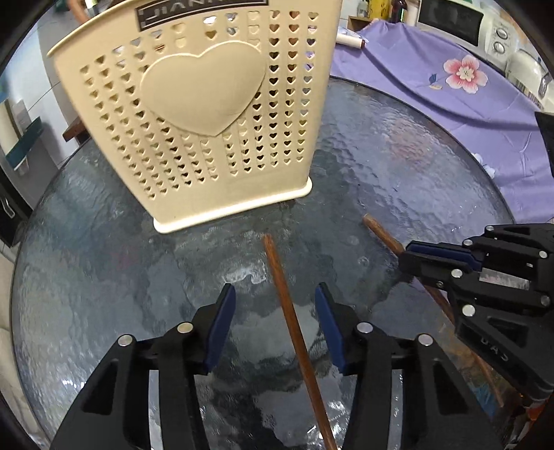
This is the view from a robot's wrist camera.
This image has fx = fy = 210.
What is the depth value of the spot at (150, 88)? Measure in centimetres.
6.5cm

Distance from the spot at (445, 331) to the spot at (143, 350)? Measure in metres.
0.187m

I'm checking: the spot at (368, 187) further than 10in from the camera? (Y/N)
N

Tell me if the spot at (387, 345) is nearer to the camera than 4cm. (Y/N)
N

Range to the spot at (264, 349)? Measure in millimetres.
111mm

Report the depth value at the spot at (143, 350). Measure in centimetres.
6.4cm

